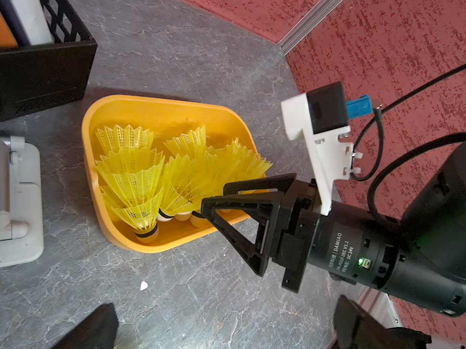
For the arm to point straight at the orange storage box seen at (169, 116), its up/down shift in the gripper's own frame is 0.023 metres up.
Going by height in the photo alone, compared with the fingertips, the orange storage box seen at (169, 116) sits higher.
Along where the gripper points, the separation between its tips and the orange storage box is 0.255 metres.
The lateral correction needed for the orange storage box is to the left.
